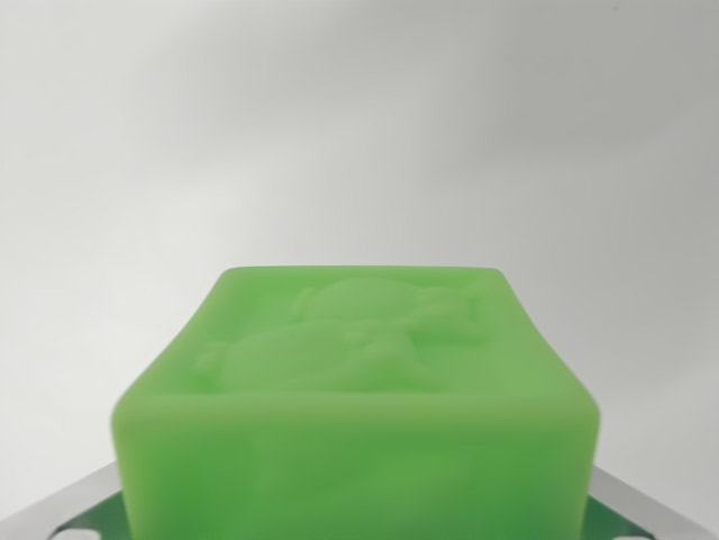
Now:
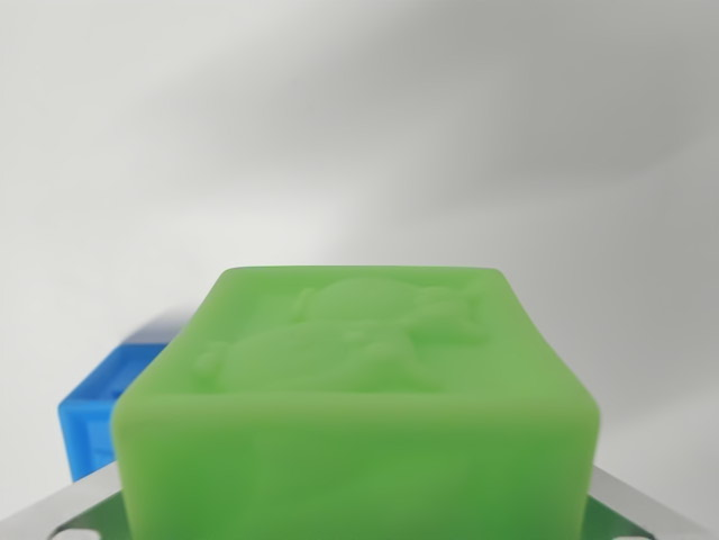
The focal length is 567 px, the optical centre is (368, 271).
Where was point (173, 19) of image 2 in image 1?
out of view
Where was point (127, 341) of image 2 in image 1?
out of view
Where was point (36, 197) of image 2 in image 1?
out of view
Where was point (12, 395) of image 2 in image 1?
out of view
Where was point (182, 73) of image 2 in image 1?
out of view
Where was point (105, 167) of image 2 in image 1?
out of view
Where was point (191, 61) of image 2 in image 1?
out of view
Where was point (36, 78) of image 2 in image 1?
out of view
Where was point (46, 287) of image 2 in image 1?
out of view
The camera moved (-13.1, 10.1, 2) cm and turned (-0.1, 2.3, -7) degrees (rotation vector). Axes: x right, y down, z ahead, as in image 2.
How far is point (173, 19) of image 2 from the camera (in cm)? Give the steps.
In image 1: out of view, so can't triangulate
Depth by eye ≈ 21.1 cm
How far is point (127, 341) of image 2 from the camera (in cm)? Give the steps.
In image 1: out of view, so can't triangulate
Depth by eye ≈ 25.1 cm
